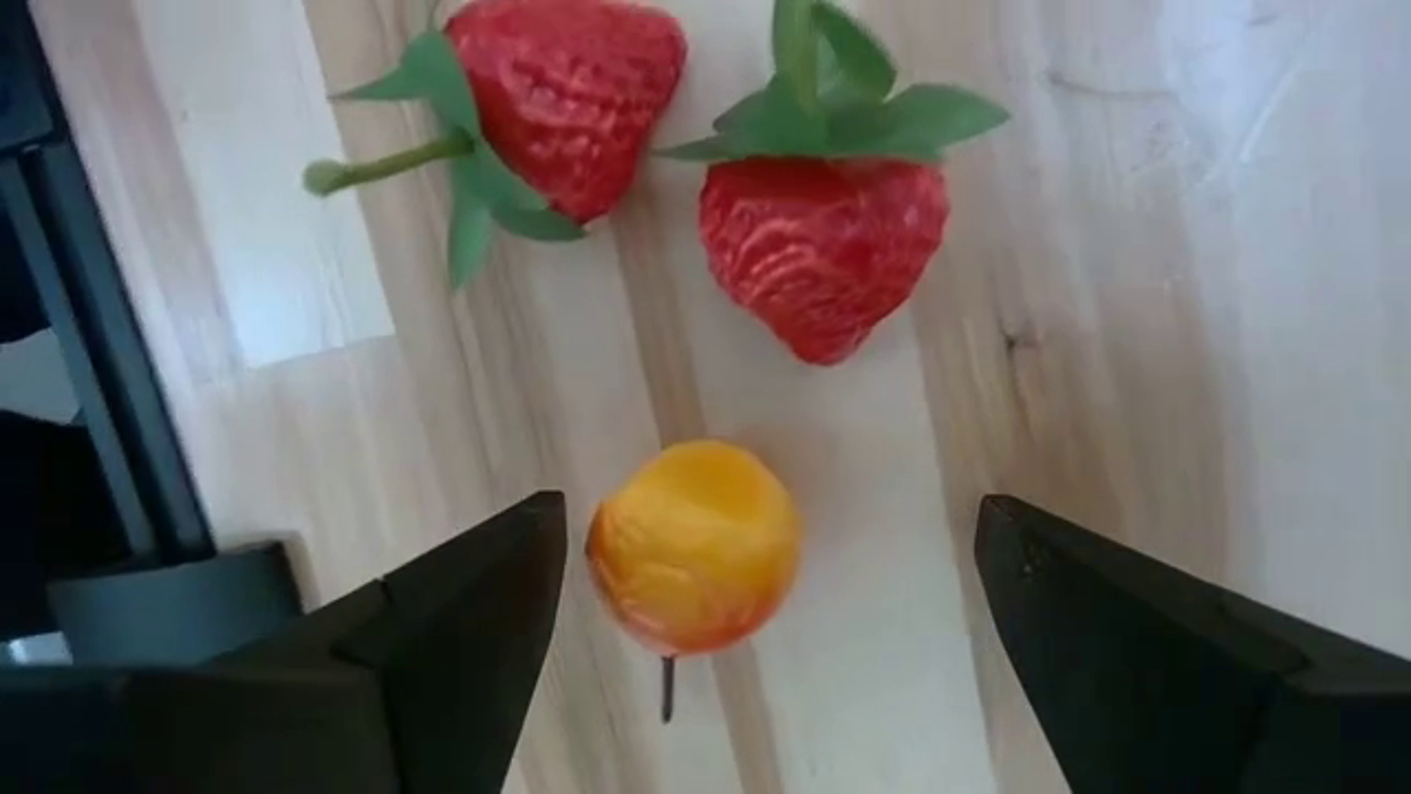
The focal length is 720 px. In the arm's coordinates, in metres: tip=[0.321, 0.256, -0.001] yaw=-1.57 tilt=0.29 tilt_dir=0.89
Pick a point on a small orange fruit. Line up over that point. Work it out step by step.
Small orange fruit: at (693, 539)
Going straight down, the gripper lands at: (775, 523)
Offset right in the picture ≈ -0.009 m
Offset up in the picture ≈ 0.002 m
Picture right, in the arm's axes = (cos(yaw), sin(yaw)) = (cos(-1.57), sin(-1.57)) = (0.001, -1.000)
Picture up, in the arm's axes = (-sin(yaw), cos(yaw)) = (1.000, 0.001)
Move = offset right · picture right + offset up · picture up = -0.009 · (0.001, -1.000) + 0.002 · (1.000, 0.001) = (0.002, 0.009) m
Goal = tip + move = (0.321, 0.256) + (0.002, 0.009) = (0.323, 0.265) m
Length of the move = √(0.002² + 0.009²) = 0.009 m
Lined up before the move (within 0.02 m)? 0.009 < 0.02, so yes
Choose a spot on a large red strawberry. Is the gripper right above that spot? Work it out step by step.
Large red strawberry: at (825, 208)
Going straight down, the gripper lands at: (775, 523)
Offset right in the picture ≈ 0.008 m
Offset up in the picture ≈ 0.044 m
Picture right, in the arm's axes = (cos(yaw), sin(yaw)) = (cos(-1.57), sin(-1.57)) = (0.001, -1.000)
Picture up, in the arm's axes = (-sin(yaw), cos(yaw)) = (1.000, 0.001)
Move = offset right · picture right + offset up · picture up = 0.008 · (0.001, -1.000) + 0.044 · (1.000, 0.001) = (0.044, -0.008) m
Goal = tip + move = (0.321, 0.256) + (0.044, -0.008) = (0.365, 0.248) m
Length of the move = √(0.044² + (-0.008)²) = 0.045 m
Lined up (within 0.02 m)? 0.045 ≥ 0.02, so no
